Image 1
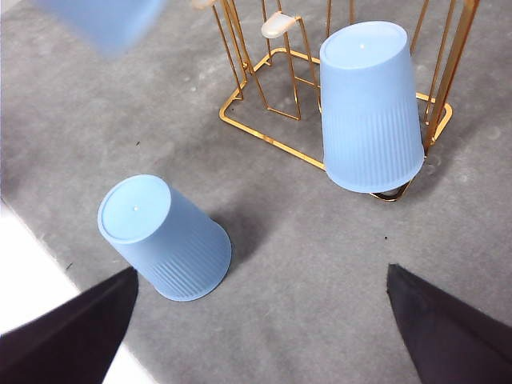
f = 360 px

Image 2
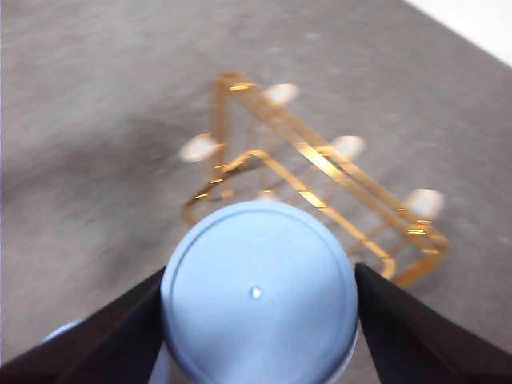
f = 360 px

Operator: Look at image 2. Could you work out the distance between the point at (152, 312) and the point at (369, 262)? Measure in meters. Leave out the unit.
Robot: 0.353
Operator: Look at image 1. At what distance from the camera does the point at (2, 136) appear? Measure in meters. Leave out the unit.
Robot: 0.500
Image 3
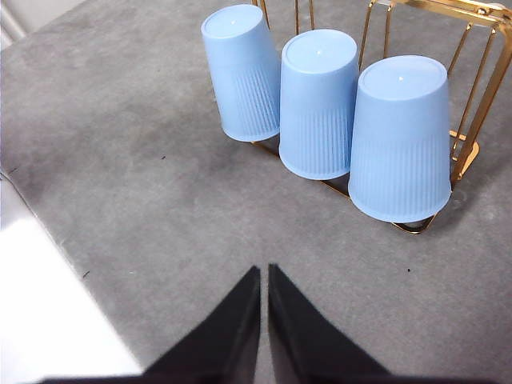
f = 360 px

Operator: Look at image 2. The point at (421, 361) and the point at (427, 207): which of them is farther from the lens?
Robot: point at (427, 207)
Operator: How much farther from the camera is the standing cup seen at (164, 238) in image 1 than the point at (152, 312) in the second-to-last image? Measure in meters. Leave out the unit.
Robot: 0.154
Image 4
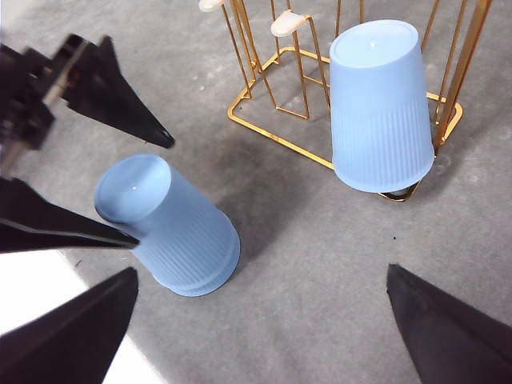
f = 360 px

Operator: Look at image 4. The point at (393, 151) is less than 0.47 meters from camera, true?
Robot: Yes
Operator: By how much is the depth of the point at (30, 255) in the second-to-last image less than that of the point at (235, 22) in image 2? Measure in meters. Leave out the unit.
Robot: 0.197
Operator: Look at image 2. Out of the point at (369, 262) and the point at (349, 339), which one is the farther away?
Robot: point at (369, 262)
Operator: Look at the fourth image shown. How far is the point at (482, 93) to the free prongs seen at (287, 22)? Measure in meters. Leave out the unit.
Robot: 0.232
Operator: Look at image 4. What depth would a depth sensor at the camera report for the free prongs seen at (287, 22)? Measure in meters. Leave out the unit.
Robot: 0.265
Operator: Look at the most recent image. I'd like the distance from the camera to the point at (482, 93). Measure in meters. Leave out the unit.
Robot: 0.370
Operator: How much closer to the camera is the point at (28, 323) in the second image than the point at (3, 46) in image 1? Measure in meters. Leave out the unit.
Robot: 0.259
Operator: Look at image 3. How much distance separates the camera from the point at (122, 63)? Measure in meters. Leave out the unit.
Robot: 0.581
